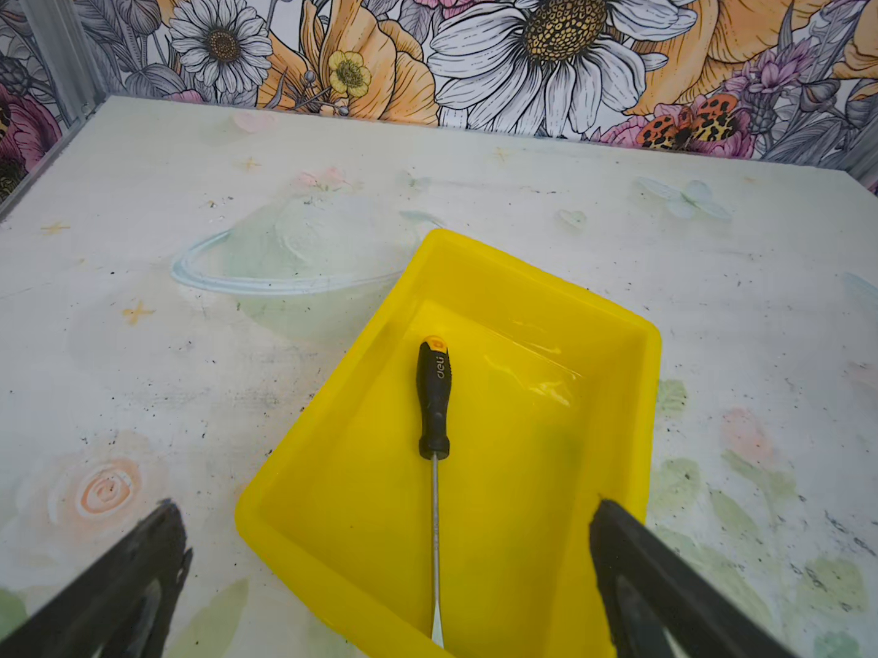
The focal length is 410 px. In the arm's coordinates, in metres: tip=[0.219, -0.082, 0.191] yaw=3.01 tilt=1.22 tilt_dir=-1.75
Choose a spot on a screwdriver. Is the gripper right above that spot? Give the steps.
Screwdriver: at (435, 353)
Going straight down, the gripper lands at: (356, 614)
Offset right in the picture ≈ 0.055 m
Offset up in the picture ≈ 0.156 m
Picture right, in the arm's axes = (cos(yaw), sin(yaw)) = (cos(3.01), sin(3.01)) = (-0.991, 0.131)
Picture up, in the arm's axes = (-sin(yaw), cos(yaw)) = (-0.131, -0.991)
Move = offset right · picture right + offset up · picture up = 0.055 · (-0.991, 0.131) + 0.156 · (-0.131, -0.991) = (-0.075, -0.147) m
Goal = tip + move = (0.219, -0.082) + (-0.075, -0.147) = (0.144, -0.229) m
Length of the move = √((-0.075)² + (-0.147)²) = 0.165 m
Lined up (within 0.02 m)? 0.165 ≥ 0.02, so no
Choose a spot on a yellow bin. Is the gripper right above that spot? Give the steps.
Yellow bin: at (554, 358)
Going straight down, the gripper lands at: (356, 614)
Offset right in the picture ≈ 0.162 m
Offset up in the picture ≈ 0.171 m
Picture right, in the arm's axes = (cos(yaw), sin(yaw)) = (cos(3.01), sin(3.01)) = (-0.991, 0.131)
Picture up, in the arm's axes = (-sin(yaw), cos(yaw)) = (-0.131, -0.991)
Move = offset right · picture right + offset up · picture up = 0.162 · (-0.991, 0.131) + 0.171 · (-0.131, -0.991) = (-0.183, -0.148) m
Goal = tip + move = (0.219, -0.082) + (-0.183, -0.148) = (0.036, -0.230) m
Length of the move = √((-0.183)² + (-0.148)²) = 0.235 m
Lined up (within 0.02 m)? 0.235 ≥ 0.02, so no
